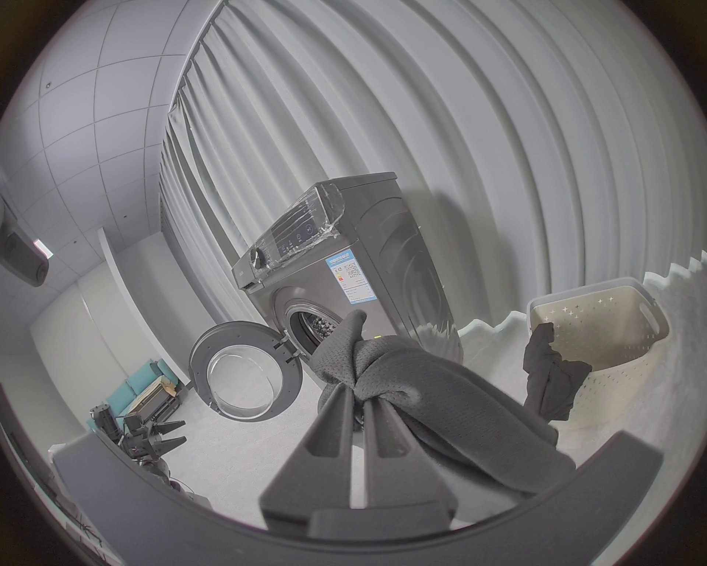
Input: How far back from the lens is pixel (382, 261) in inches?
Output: Pixel (382, 261) sits 15.9 in from the camera.
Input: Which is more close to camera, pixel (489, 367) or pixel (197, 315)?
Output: The nearer to the camera, of pixel (489, 367) and pixel (197, 315), is pixel (489, 367).
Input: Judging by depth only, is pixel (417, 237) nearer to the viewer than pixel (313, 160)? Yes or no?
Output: Yes
